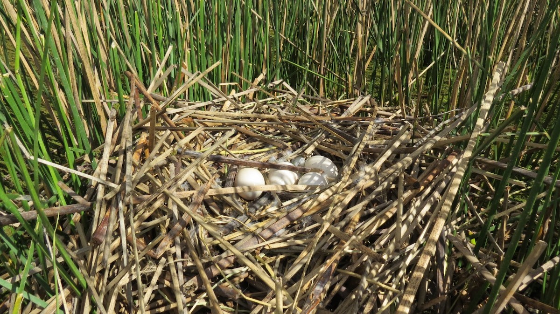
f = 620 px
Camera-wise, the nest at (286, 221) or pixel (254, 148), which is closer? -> That would be the nest at (286, 221).
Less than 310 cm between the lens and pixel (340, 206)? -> Yes
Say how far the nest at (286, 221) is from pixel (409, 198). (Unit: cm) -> Approximately 29.3 cm.
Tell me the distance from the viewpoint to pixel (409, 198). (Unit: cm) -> I'd say 144.1 cm.
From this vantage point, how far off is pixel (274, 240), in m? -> Roughly 1.378 m from the viewpoint.
